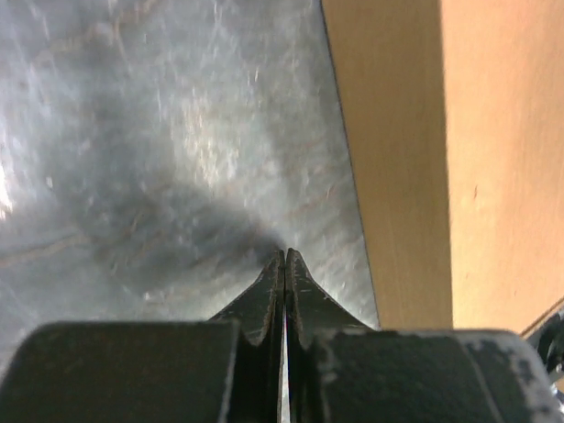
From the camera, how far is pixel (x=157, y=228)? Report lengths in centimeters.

About 12.4 cm from the camera.

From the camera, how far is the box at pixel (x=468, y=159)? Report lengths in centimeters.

About 11.1 cm from the camera.

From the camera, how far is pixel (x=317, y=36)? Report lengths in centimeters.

About 13.0 cm from the camera.

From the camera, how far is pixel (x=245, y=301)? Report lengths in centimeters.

About 9.3 cm from the camera.

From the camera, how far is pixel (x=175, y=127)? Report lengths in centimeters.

About 11.7 cm from the camera.

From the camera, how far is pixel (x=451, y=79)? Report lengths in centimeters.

About 9.5 cm from the camera.

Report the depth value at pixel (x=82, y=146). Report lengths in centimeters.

The camera is 10.6 cm from pixel (x=82, y=146).

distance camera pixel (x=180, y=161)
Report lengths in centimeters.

Somewhere near 12.1 cm.

